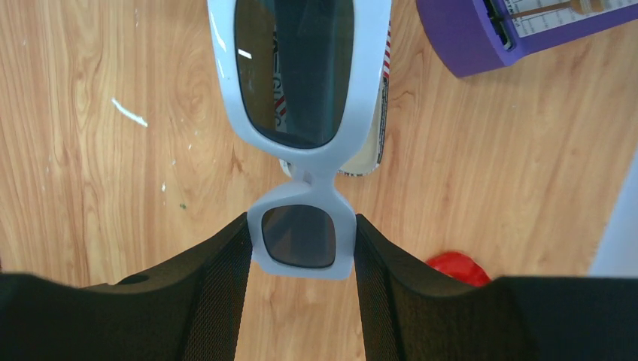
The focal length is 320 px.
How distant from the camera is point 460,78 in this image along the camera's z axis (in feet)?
1.10

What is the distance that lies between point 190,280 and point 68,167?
0.28 meters

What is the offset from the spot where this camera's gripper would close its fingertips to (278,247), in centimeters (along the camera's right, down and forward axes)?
(-1.0, 1.0, -1.1)

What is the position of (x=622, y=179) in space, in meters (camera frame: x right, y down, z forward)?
(0.408, 0.001, 0.427)

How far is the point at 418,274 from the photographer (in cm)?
7.9

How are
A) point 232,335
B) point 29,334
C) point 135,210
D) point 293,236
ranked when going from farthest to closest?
point 135,210 > point 293,236 > point 232,335 > point 29,334

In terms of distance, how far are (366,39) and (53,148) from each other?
30.5 centimetres

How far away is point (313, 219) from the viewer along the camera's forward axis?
0.13 metres

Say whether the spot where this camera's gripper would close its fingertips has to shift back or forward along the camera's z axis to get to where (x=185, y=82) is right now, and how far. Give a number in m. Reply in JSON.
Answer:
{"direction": "forward", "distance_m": 0.132}

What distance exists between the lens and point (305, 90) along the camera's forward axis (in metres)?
0.10

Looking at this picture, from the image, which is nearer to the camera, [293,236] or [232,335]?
[232,335]

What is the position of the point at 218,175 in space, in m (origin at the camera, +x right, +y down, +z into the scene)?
(-0.094, -0.003, 0.311)

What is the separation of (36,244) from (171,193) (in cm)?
12.7

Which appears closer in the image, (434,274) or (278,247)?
(434,274)

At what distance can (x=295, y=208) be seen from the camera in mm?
123

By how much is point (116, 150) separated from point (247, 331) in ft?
0.78

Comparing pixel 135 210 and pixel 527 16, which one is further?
pixel 135 210

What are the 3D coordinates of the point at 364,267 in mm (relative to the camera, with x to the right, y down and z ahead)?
(16, 29, 107)

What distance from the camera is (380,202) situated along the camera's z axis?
358 millimetres

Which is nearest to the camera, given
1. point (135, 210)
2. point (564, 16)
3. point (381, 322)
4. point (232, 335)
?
point (381, 322)

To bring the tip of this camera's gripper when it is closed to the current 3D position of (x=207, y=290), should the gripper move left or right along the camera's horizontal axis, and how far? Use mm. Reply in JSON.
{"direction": "left", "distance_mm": 21}

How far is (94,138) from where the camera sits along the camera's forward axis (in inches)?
10.97

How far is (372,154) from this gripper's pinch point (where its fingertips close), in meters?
0.15

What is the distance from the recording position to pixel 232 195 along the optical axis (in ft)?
1.05

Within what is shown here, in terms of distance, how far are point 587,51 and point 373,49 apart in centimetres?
41.5

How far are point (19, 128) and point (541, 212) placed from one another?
0.56 metres

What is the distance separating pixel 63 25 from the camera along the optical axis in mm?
251
